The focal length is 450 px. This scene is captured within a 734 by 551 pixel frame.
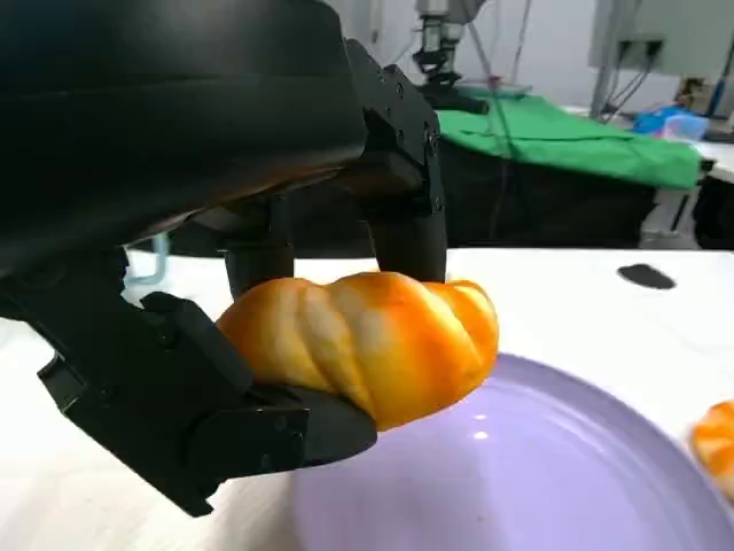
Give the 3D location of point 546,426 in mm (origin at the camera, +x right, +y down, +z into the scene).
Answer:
(107, 92, 278)

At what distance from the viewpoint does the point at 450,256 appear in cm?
53.3

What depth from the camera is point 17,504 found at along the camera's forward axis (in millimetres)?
212

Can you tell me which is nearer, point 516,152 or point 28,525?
point 28,525

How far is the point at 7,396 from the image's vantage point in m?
0.272

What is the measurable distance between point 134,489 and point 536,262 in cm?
46.6

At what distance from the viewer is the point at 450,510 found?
0.226 m

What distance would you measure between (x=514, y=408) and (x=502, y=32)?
1862mm

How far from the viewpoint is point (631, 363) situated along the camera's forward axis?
365mm

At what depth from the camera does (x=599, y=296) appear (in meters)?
0.472

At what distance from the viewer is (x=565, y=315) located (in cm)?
42.9

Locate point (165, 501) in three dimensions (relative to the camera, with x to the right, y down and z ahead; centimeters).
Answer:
(-10.2, 11.1, 22.0)

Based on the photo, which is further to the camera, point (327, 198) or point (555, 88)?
point (555, 88)

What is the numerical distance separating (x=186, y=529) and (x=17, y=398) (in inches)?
5.96

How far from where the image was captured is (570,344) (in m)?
0.382

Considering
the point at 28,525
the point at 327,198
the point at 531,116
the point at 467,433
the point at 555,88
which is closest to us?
the point at 28,525

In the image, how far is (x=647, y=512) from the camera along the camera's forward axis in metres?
0.226

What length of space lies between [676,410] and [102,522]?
0.356 m

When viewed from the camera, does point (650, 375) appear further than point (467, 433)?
Yes

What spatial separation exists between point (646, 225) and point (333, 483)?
0.818 meters

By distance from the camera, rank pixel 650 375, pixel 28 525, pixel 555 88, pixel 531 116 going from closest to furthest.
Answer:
1. pixel 28 525
2. pixel 650 375
3. pixel 531 116
4. pixel 555 88

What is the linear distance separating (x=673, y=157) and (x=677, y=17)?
516 mm

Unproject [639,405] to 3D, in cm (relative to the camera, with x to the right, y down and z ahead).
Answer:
(18.8, 9.1, 31.6)
